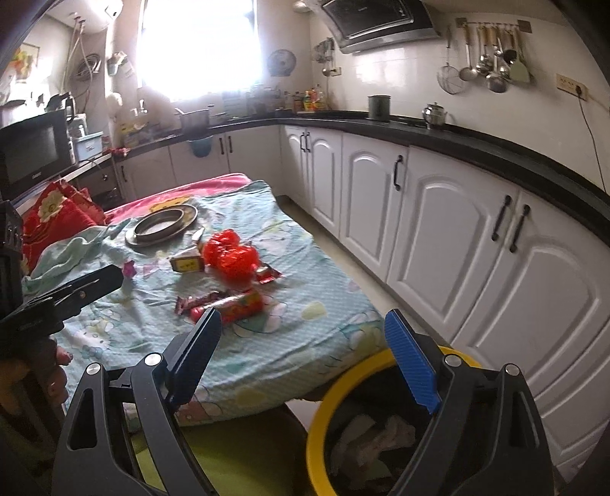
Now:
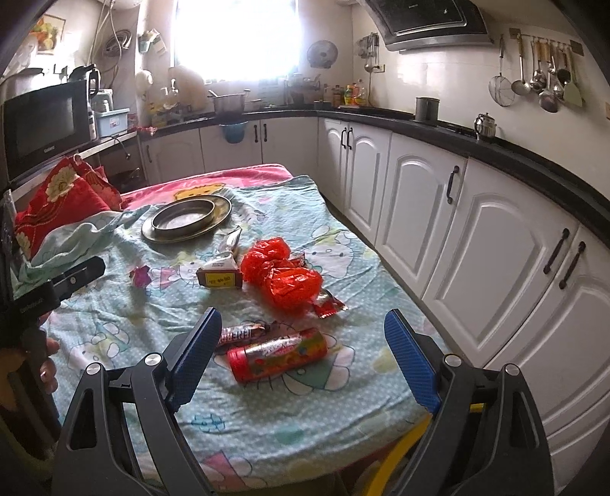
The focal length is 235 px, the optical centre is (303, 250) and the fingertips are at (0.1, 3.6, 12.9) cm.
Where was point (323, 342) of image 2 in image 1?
[259, 297]
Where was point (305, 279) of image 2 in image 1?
[244, 252]
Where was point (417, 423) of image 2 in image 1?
[346, 362]
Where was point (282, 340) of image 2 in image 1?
[229, 298]
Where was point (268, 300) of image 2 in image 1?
[223, 275]
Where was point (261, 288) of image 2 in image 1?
[217, 267]
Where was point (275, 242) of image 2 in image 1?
[226, 232]
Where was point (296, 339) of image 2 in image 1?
[239, 296]
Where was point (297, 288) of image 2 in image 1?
[239, 259]
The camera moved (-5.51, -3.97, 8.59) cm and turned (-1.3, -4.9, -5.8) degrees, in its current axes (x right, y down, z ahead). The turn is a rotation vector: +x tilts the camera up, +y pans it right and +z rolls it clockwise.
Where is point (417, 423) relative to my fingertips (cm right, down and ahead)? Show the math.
Same point in image 1: (346, 362)
Lens distortion: too large to triangulate
Depth ≈ 16.2 cm
Right of the camera ≈ 11.2 cm
Down from the camera ≈ 17.0 cm
From the fingertips = (right, down, depth) − fingertips = (11.2, 17.0, 16.2) − (0.1, 3.6, 12.9) = (11.1, 13.4, 3.3) cm
Would the fingertips close on that exact spot? no
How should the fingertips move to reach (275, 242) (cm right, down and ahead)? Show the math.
Same point in image 1: (226, 232)
Lens distortion: too large to triangulate
Depth ≈ 29.9 cm
Right of the camera = (x − centre x) × depth / focal length = (275 − 303) × 29.9 / 235 = -3.6 cm
Down from the camera = (y − centre y) × depth / focal length = (242 − 250) × 29.9 / 235 = -1.0 cm
From the fingertips = (right, down, depth) − fingertips = (-3.6, -1.0, 29.9) − (0.1, 3.6, 12.9) = (-3.7, -4.6, 17.0) cm
Would the fingertips close on that exact spot? no
